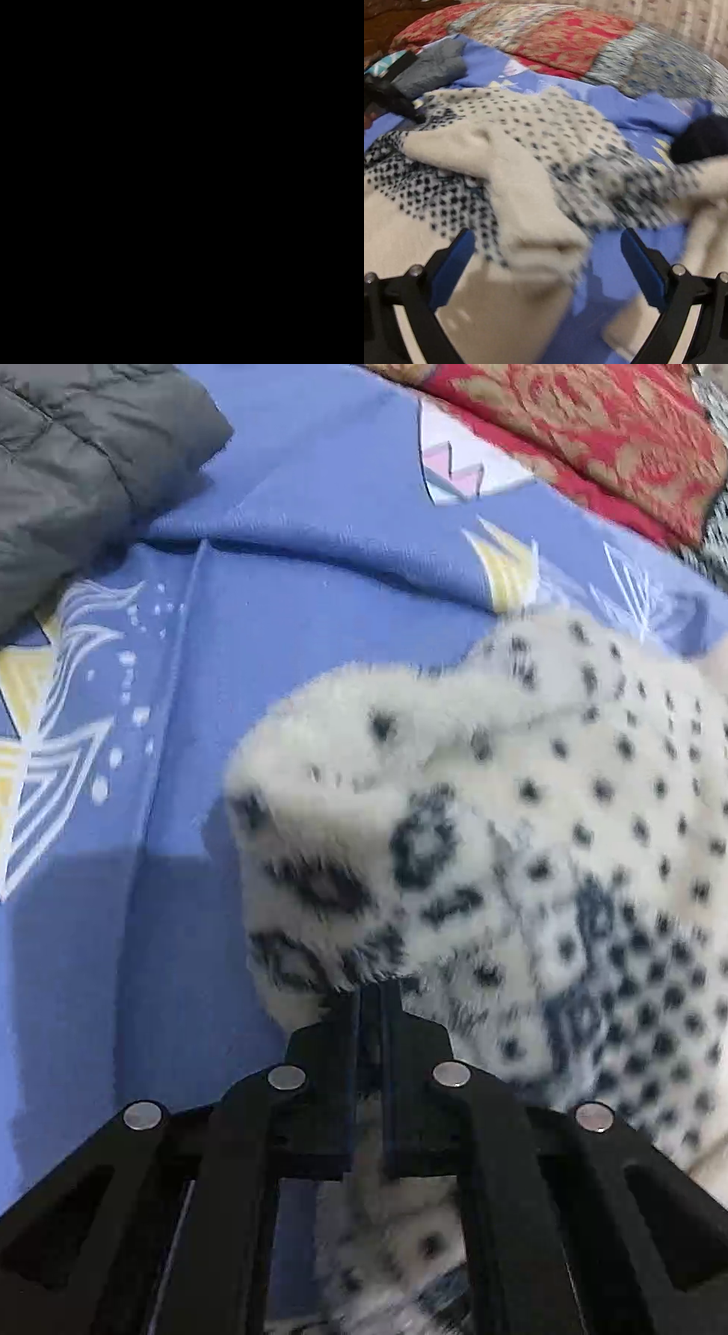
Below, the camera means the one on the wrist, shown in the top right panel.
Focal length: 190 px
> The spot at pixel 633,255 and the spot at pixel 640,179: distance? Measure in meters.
around 0.116 meters
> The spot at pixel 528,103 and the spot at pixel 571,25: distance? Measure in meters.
around 0.429 meters
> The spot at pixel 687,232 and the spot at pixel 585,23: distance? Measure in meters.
around 0.679 meters
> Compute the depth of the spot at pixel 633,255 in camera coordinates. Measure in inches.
around 3.8 inches
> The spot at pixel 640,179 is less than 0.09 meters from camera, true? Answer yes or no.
no
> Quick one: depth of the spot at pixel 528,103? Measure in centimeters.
around 32.0 centimeters
